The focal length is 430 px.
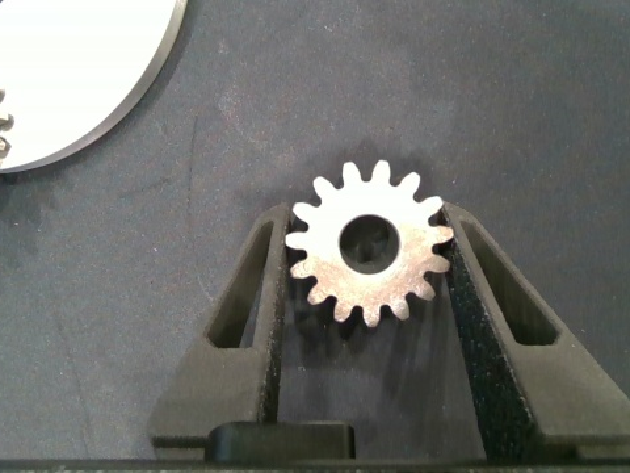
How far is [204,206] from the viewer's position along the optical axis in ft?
0.442

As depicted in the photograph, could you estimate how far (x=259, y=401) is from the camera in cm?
6.7

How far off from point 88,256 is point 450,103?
0.124m

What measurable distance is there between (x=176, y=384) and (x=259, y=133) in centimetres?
8.3

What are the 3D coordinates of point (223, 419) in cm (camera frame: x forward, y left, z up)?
(6.5, 1.4, -2.8)

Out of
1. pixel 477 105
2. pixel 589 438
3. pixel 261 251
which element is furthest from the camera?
pixel 477 105

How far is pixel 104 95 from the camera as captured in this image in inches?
4.95

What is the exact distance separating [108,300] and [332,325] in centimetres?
7.4

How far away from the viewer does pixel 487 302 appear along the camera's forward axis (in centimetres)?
8.3

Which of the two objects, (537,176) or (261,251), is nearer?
(261,251)

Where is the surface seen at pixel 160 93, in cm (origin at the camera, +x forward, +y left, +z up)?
(13.2, 4.8, 4.4)

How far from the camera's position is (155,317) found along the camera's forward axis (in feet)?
0.457

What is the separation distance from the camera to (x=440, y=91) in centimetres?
12.5

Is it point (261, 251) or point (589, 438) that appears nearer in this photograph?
point (589, 438)

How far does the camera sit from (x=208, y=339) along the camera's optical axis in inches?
3.07

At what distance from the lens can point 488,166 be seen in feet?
0.414

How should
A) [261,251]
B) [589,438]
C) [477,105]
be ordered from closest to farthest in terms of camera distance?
[589,438]
[261,251]
[477,105]

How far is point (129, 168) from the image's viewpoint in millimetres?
135

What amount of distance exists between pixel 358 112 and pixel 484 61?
0.040 meters

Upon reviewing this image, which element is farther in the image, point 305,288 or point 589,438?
point 305,288

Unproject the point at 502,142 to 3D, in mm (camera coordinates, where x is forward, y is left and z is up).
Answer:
(125, -56, 28)

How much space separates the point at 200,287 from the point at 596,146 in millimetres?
128

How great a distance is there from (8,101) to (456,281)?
0.454 ft
